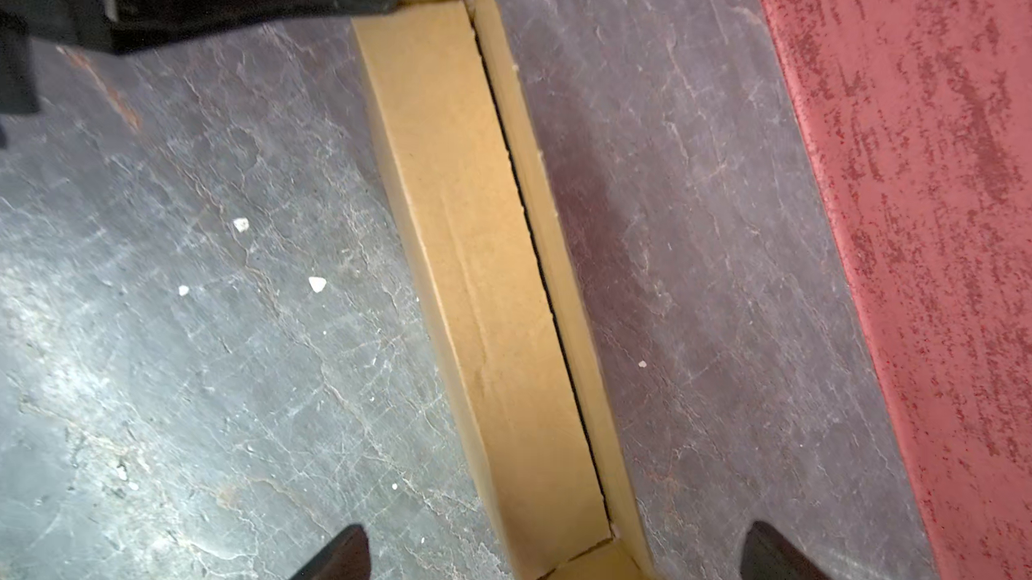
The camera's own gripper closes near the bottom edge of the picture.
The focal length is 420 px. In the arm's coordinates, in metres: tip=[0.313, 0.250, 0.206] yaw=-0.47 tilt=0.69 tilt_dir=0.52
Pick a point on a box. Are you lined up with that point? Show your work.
Box: pixel (472, 205)
Going straight down, the gripper lands at: (423, 424)
Error right in the picture ≈ -0.005 m (measured parallel to the ground, though from here the point appears right of the landing spot)
Error up in the picture ≈ 0.090 m
Picture right, in the arm's axes = (cos(yaw), sin(yaw)) = (cos(-0.47), sin(-0.47)) = (0.892, -0.453)
Picture up, in the arm's axes = (-sin(yaw), cos(yaw)) = (0.453, 0.892)
Move = error right · picture right + error up · picture up = -0.005 · (0.892, -0.453) + 0.090 · (0.453, 0.892) = (0.036, 0.083) m
Goal = tip + move = (0.313, 0.250) + (0.036, 0.083) = (0.349, 0.333) m
Distance to move = √(0.036² + 0.083²) = 0.090 m
Lined up (within 0.02 m)? 0.090 ≥ 0.02, so no
